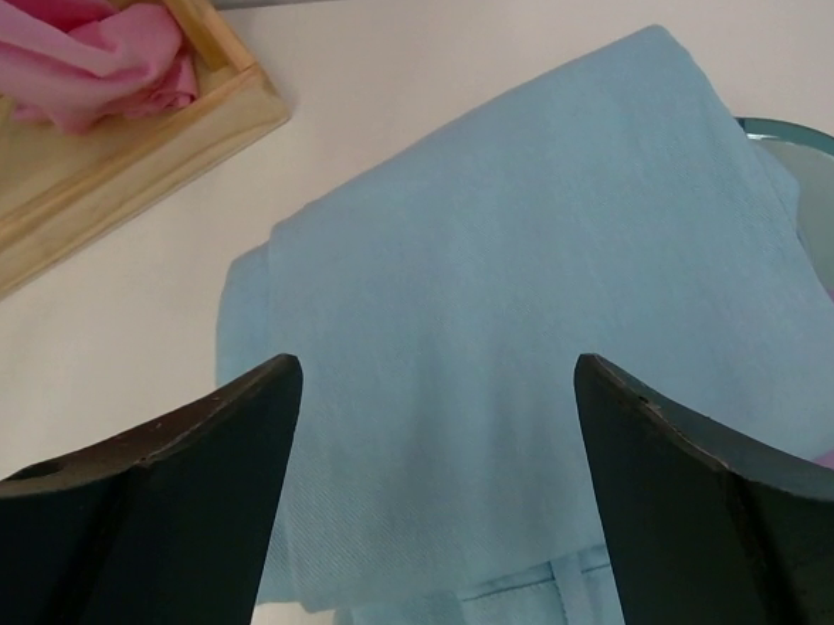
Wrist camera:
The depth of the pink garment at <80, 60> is 35 cm.
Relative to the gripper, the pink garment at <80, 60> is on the left.
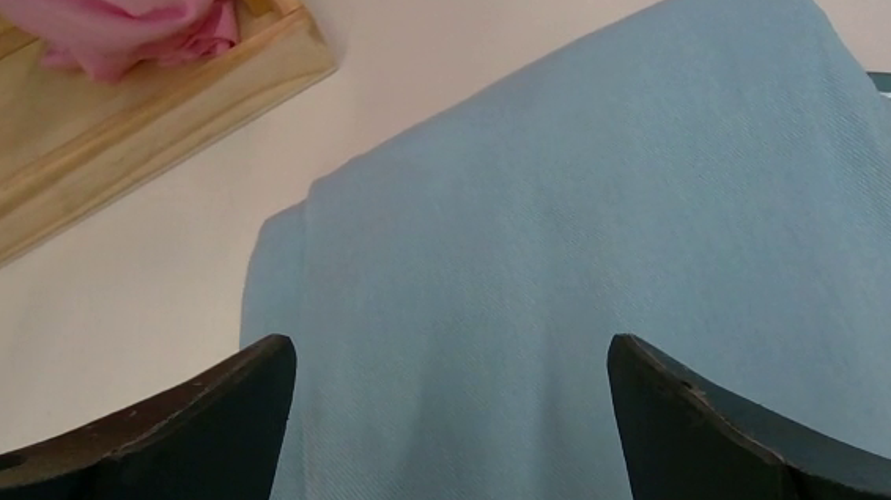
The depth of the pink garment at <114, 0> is 37 cm.
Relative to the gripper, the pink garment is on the left.
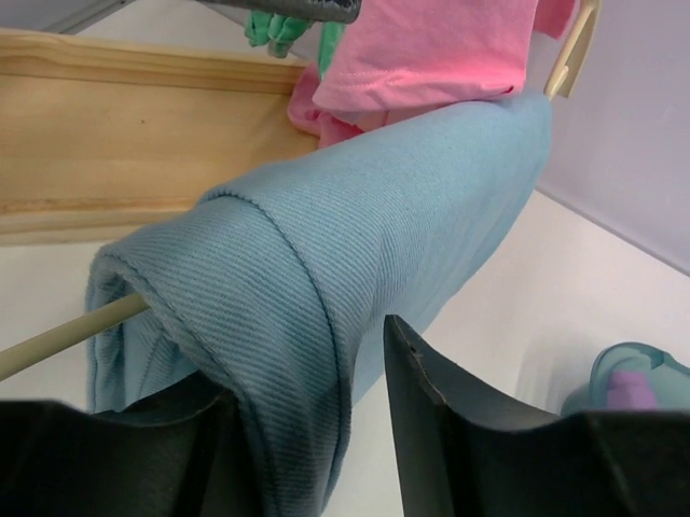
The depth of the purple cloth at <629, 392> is 38 cm.
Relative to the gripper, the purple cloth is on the right.
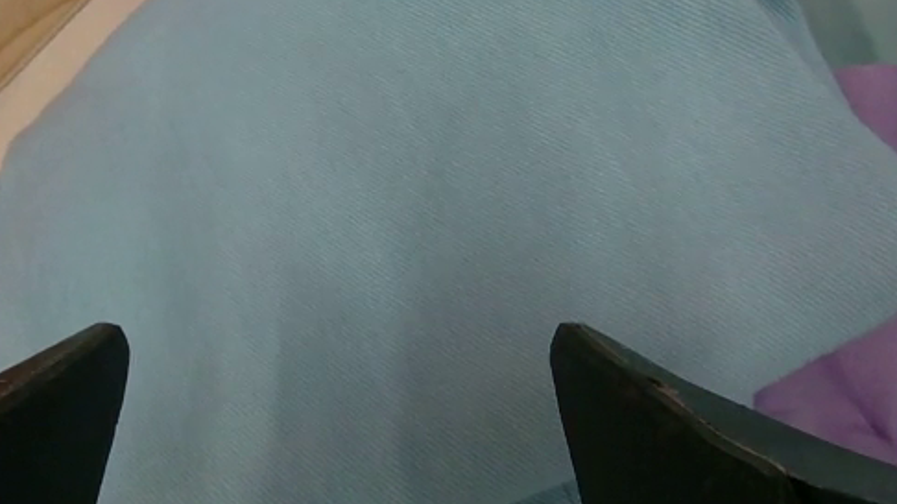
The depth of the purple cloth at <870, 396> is 20 cm.
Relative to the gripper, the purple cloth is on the right.
